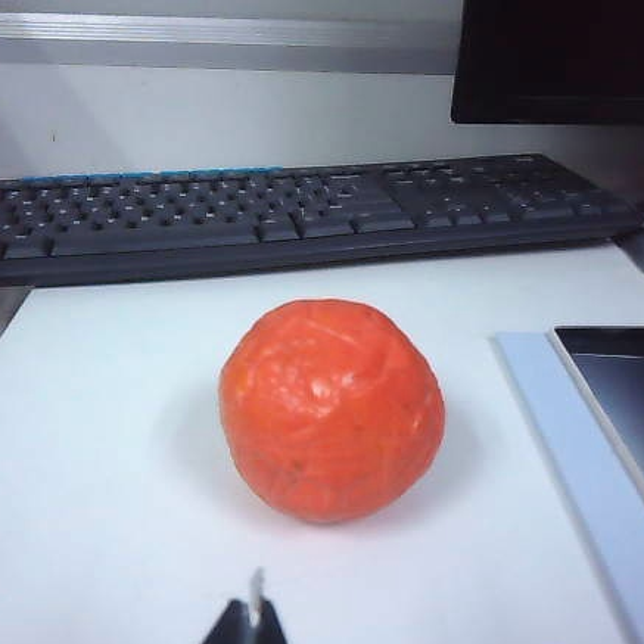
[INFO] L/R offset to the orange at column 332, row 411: Right 1.2 centimeters.
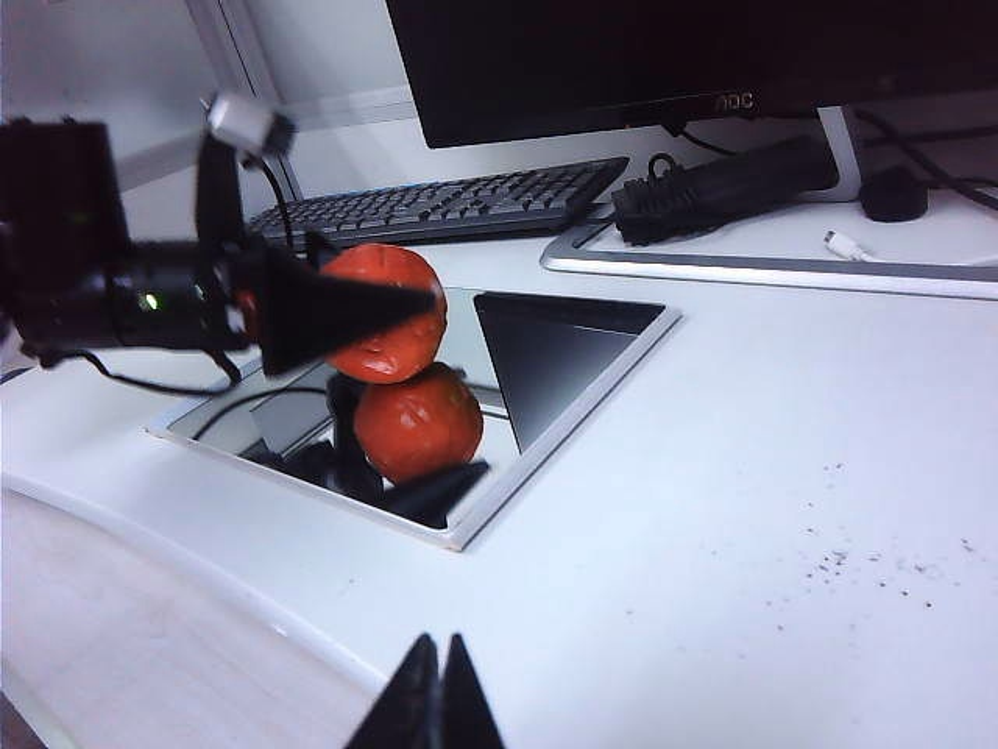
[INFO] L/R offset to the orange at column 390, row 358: Left 5.6 centimeters.
